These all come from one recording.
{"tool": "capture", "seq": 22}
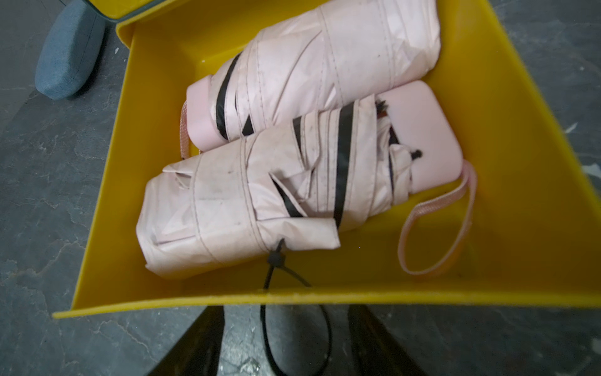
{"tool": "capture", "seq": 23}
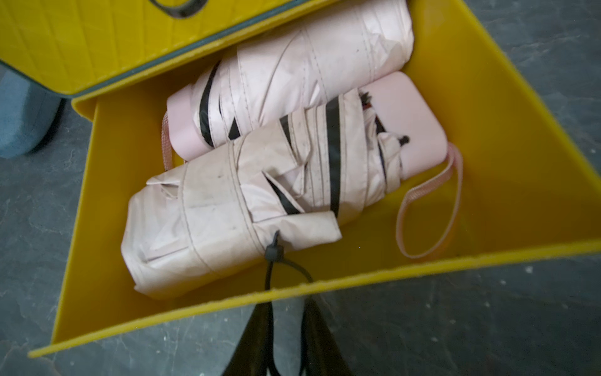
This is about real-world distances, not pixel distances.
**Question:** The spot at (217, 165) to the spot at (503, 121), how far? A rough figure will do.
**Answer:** 12cm

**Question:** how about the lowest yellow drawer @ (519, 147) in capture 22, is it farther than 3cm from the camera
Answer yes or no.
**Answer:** yes

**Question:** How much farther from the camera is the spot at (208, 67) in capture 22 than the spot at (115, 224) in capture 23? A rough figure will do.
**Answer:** 9cm

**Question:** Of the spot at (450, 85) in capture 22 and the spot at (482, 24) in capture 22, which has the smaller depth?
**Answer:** the spot at (482, 24) in capture 22

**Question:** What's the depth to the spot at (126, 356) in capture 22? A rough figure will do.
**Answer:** 14cm

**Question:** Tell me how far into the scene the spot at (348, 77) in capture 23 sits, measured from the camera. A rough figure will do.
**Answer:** 11cm

